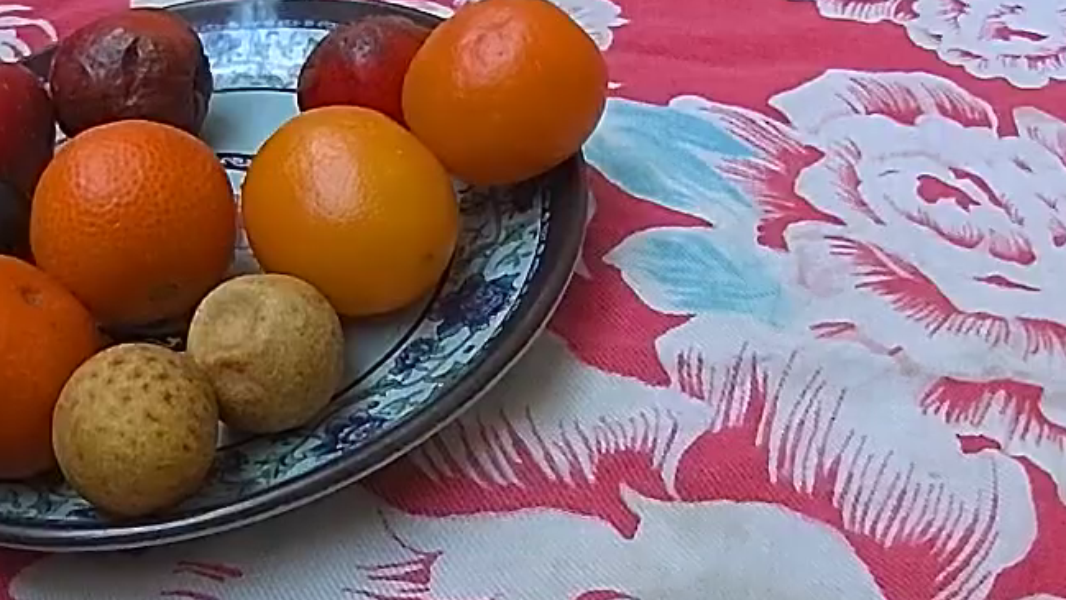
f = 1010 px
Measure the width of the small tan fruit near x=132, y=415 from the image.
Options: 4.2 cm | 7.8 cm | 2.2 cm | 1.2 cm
2.2 cm
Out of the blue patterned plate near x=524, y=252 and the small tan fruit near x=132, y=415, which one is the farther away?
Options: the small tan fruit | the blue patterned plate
the blue patterned plate
